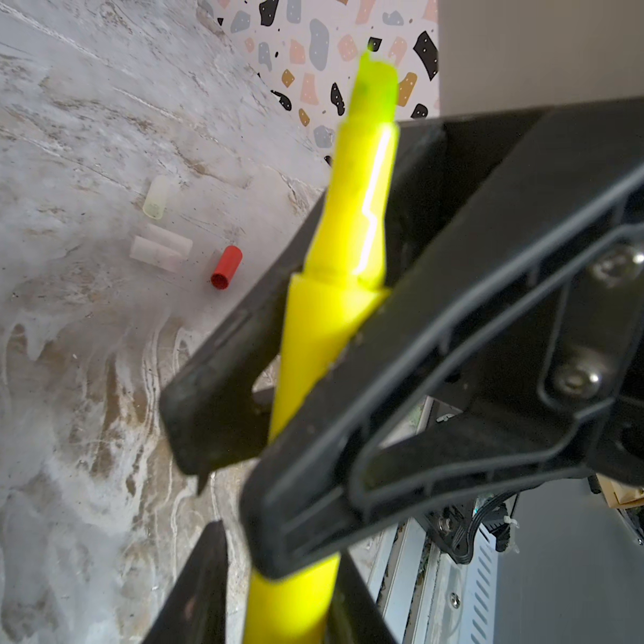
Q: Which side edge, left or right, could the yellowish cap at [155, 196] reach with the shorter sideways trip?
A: Left
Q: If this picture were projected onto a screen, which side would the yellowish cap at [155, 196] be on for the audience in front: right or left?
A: Left
